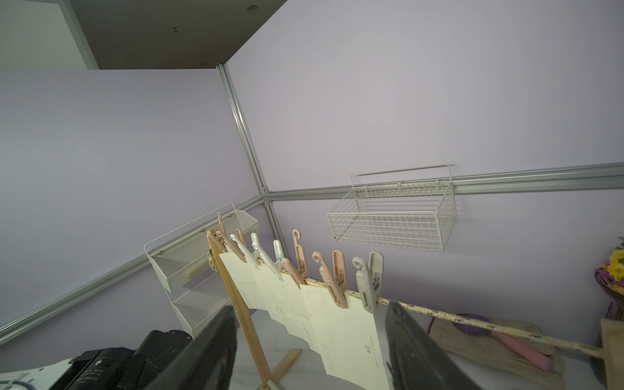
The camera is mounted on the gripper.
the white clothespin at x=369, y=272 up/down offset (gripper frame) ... down: 4.7 centimetres
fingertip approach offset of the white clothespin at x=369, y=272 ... 6.9 centimetres
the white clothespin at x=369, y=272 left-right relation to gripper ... right
